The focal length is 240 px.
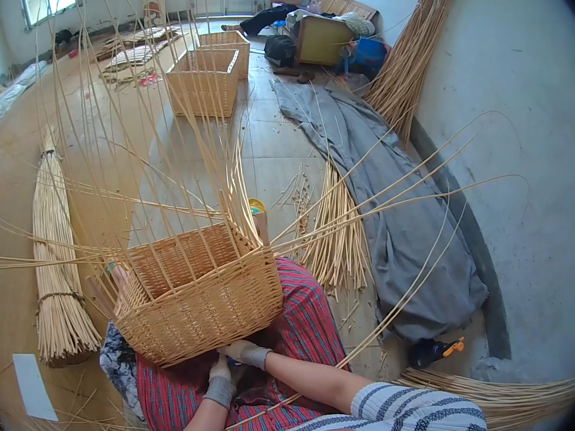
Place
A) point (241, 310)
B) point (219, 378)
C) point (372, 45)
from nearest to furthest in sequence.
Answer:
point (219, 378), point (241, 310), point (372, 45)

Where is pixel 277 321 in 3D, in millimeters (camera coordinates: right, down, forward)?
(-20, 268, 570)

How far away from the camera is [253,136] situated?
1.34 meters

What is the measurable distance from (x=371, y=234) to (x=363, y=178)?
0.31 meters

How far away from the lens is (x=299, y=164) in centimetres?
126.4

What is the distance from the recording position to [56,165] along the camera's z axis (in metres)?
0.89

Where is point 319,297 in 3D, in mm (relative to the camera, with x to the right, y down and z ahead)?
(82, 200, 565)

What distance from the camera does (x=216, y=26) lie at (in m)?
2.36

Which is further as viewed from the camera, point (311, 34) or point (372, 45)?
point (311, 34)

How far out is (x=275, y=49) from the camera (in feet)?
5.36

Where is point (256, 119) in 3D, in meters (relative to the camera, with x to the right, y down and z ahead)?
(-0.182, -0.602, 1.416)

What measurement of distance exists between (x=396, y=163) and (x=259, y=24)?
229.9 cm

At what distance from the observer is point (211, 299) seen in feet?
1.68

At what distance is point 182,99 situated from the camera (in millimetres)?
1306

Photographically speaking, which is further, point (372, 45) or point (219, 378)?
point (372, 45)

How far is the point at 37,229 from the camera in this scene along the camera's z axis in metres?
0.65

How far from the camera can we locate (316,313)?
538 mm

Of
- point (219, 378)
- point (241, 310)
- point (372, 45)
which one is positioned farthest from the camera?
point (372, 45)

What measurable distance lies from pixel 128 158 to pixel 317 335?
128.3 cm

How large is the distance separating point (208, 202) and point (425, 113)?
1.46 metres

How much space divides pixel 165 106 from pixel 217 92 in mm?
469

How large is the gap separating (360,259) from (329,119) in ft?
2.95
